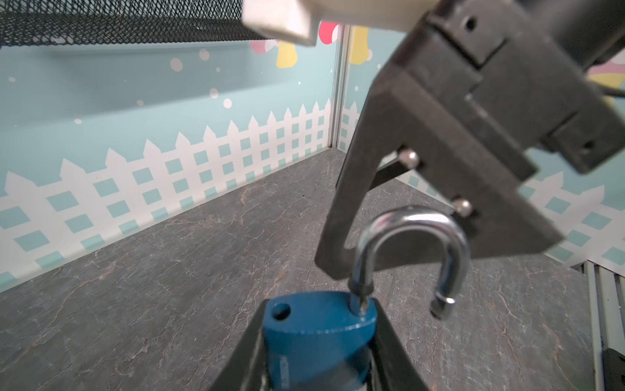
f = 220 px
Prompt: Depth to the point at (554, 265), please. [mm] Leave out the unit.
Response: 462

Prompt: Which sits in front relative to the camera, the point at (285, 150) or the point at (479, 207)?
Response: point at (479, 207)

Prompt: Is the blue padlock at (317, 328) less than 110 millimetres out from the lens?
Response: Yes

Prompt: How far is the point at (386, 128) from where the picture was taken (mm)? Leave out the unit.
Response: 61

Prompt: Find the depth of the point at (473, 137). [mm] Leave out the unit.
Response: 56

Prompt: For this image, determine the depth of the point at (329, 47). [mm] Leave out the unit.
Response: 673

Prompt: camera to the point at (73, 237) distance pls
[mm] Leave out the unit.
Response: 419

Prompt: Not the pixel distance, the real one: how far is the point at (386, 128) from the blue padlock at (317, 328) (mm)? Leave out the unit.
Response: 59

